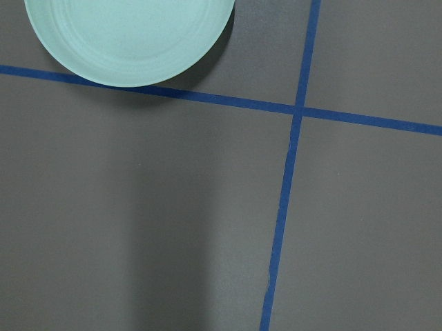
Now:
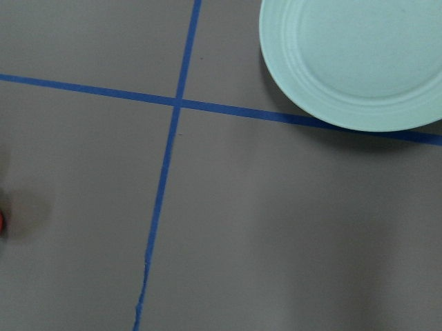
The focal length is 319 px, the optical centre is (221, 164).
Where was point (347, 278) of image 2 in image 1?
[126, 222]
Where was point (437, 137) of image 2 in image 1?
[190, 93]
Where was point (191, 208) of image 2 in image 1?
out of view
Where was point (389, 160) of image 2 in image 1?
[154, 114]
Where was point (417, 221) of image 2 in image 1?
[178, 165]
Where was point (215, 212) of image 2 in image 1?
[2, 174]
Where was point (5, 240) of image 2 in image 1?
out of view
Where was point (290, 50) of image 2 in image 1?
[61, 11]
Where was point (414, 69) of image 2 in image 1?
[168, 33]
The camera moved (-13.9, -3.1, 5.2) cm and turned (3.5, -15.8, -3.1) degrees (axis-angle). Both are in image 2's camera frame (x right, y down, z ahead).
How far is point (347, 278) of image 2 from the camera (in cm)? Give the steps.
In image 1: (126, 222)
Lens distortion: small
Without the rotation = (126, 222) rotated by (-3.5, 15.8, 3.1) degrees = (213, 237)
Parallax in x = 213 - 347 = -134 px
Pixels from centre = 213 - 221 = -8 px
Depth = (focal length * move right - pixels from centre * move ahead) / parallax = (319 * (-13.9) - (-8) * 5.2) / (-134) = (-4434.1 - (-41.6)) / (-134) = -4392.5 / (-134) = 32.8 cm
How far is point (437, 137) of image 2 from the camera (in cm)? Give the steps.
In image 1: (190, 93)
Lens distortion: small
Without the rotation = (190, 93) rotated by (-3.5, 15.8, 3.1) degrees = (282, 113)
Parallax in x = 282 - 437 = -155 px
Pixels from centre = 282 - 221 = 61 px
Depth = (focal length * move right - pixels from centre * move ahead) / parallax = (319 * (-13.9) - 61 * 5.2) / (-155) = (-4434.1 - 317.2) / (-155) = -4751.3 / (-155) = 30.7 cm
